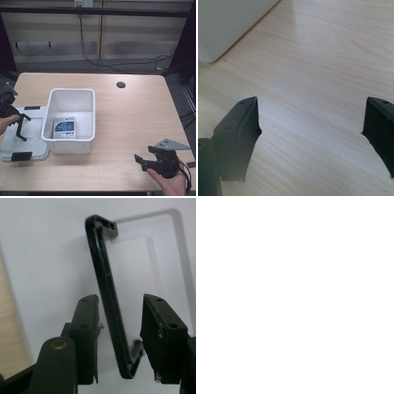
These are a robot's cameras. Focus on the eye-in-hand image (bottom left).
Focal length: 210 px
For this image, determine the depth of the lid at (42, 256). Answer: 157 mm
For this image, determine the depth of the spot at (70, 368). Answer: 59 mm
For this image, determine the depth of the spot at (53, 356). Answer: 64 mm
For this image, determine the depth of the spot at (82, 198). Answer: 155 mm
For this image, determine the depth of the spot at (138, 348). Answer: 161 mm
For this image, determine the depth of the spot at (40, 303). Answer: 161 mm
